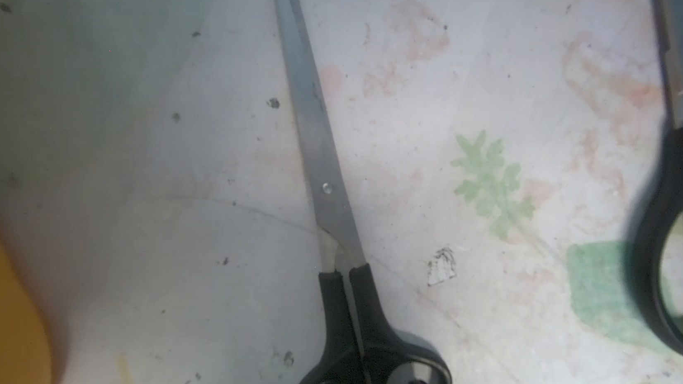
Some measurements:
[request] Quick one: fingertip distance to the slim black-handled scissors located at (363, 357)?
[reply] Distance is 1.3 centimetres.
